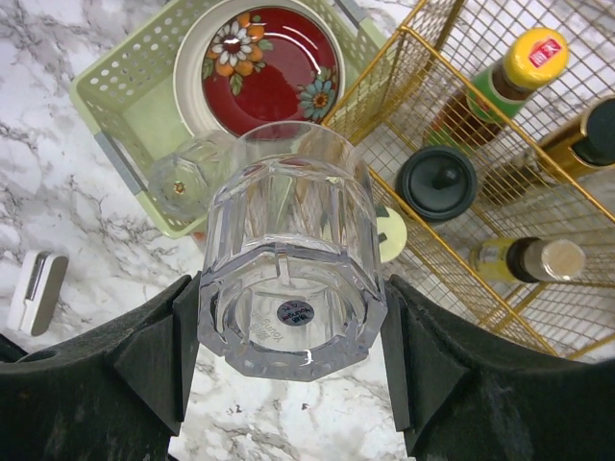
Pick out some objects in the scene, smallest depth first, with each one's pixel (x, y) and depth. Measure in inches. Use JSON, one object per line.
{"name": "clear drinking glass", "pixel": [292, 284], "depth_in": 4.7}
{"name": "yellow-capped bottle", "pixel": [539, 56], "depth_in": 8.5}
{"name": "small spice bottle", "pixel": [525, 259], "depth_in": 10.7}
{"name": "black round lid jar", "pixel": [439, 182], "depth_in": 11.5}
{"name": "clear drinking glass", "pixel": [184, 182], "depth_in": 14.4}
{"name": "red floral plate", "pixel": [265, 64], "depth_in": 17.6}
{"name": "white plastic device", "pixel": [36, 292], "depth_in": 17.6}
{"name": "light green plastic basket", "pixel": [126, 98], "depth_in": 18.1}

